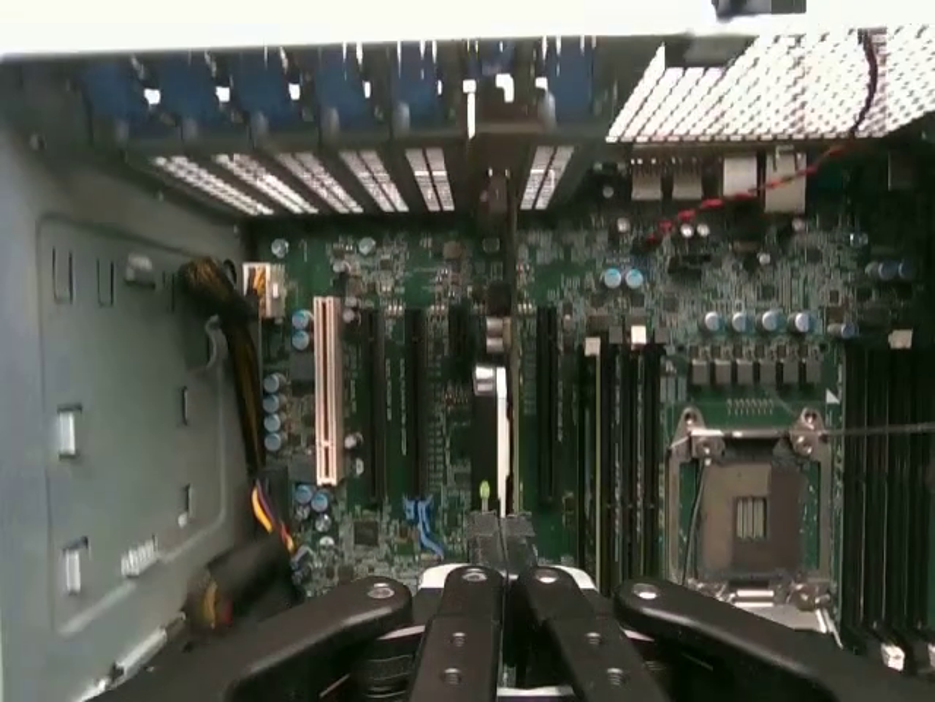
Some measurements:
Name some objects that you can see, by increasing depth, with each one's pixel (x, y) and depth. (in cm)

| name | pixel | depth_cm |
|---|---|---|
| black cable bundle | [206, 284] | 20.7 |
| black RAM module | [652, 354] | 25.9 |
| blue cable | [417, 512] | 26.7 |
| black RAM module | [586, 452] | 26.8 |
| black RAM module | [628, 536] | 27.0 |
| black RAM module | [608, 579] | 27.0 |
| green computer motherboard | [677, 408] | 27.0 |

